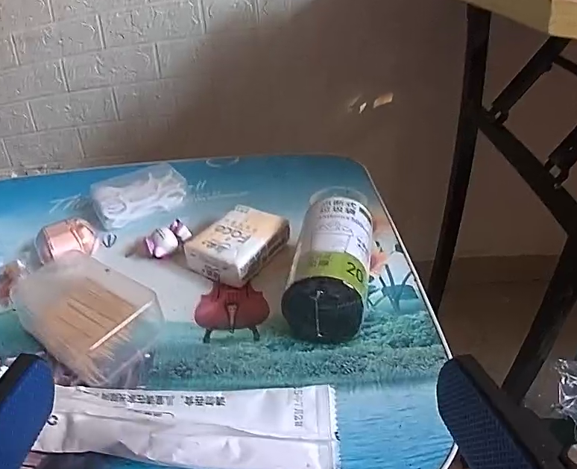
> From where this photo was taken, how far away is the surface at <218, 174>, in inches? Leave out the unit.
17.4
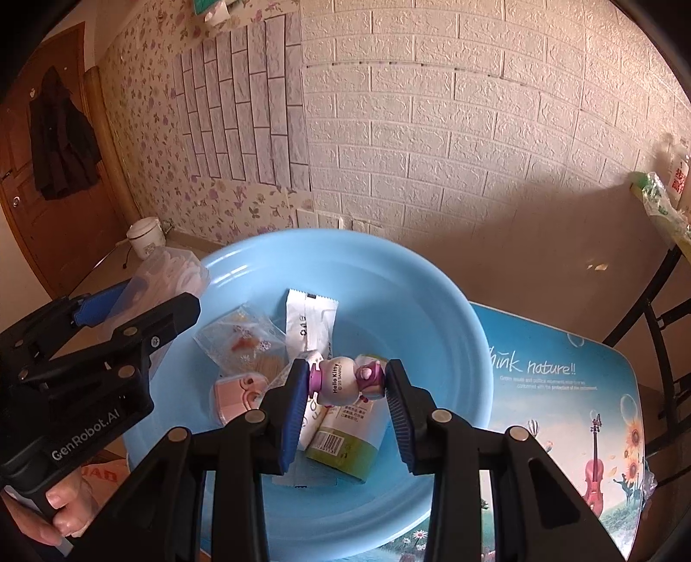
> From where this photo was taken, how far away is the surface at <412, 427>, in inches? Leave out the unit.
2.8
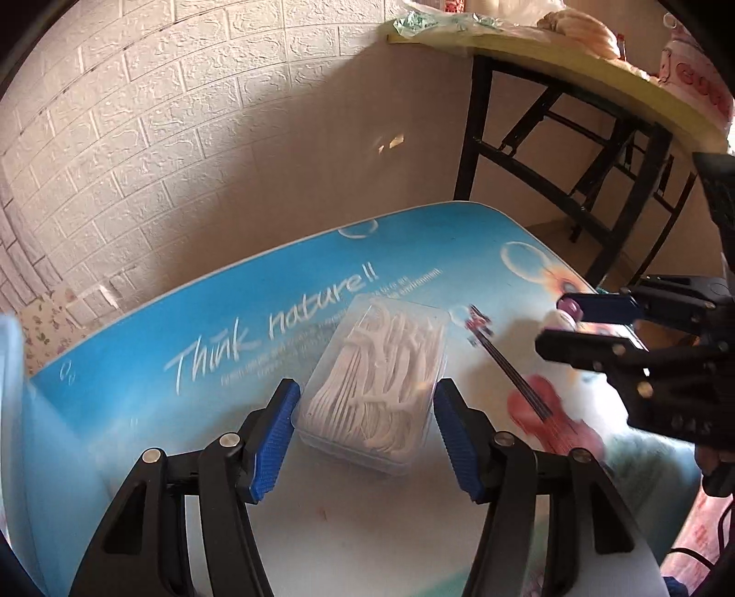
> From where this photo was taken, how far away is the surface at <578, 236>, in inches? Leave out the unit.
43.2
